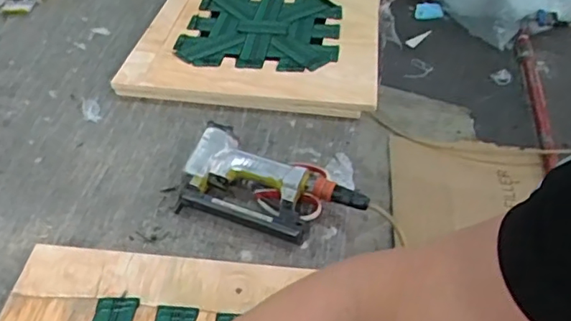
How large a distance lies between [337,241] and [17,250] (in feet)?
1.348

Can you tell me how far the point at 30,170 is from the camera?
2.703 ft

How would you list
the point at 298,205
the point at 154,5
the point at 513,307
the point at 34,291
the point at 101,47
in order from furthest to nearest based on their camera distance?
1. the point at 154,5
2. the point at 101,47
3. the point at 298,205
4. the point at 34,291
5. the point at 513,307

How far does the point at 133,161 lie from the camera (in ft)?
2.724

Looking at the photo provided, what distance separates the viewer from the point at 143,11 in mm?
1157

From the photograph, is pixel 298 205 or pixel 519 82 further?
pixel 519 82

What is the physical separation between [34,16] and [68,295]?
2.353ft

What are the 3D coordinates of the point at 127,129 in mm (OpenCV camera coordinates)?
(-251, -49, 873)

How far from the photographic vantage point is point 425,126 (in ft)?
5.318

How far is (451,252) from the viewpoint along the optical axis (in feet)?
1.235

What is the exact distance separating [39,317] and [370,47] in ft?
2.154

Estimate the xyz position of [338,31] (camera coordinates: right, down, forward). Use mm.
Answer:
(95, -231, 983)

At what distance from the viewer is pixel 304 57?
0.962 metres

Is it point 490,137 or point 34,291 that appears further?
point 490,137

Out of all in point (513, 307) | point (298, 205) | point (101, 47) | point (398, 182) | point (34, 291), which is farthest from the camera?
point (398, 182)

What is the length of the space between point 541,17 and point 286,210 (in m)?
1.455

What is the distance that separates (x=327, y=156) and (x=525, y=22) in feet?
4.209

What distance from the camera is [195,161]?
2.492ft

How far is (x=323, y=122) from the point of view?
876 millimetres

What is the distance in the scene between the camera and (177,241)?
0.718m

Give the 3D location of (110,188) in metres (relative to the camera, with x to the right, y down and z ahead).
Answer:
(-0.248, 0.040, 0.783)

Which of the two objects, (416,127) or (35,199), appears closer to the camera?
(35,199)

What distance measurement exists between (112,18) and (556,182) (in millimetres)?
977
